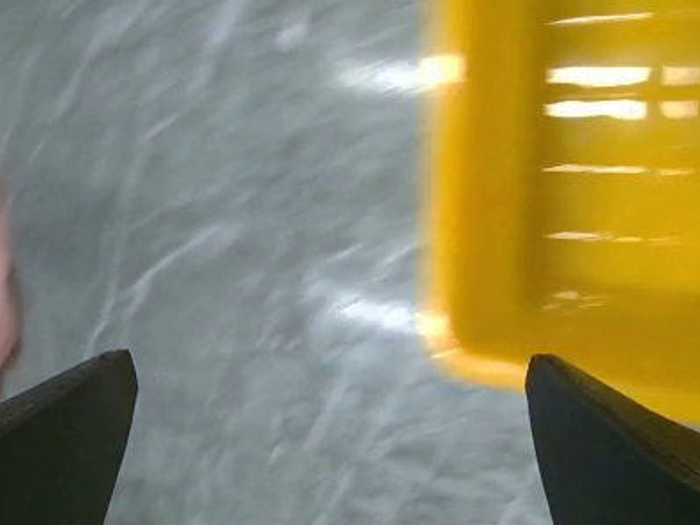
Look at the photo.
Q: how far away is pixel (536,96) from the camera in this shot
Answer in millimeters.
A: ~277 millimeters
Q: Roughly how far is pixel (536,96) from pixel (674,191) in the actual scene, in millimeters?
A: ~64 millimeters
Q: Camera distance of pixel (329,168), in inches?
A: ~13.7 inches
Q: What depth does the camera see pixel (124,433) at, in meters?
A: ~0.143 meters
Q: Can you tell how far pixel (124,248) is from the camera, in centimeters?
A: ~44.2 centimeters
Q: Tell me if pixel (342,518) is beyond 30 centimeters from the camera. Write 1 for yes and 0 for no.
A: 1
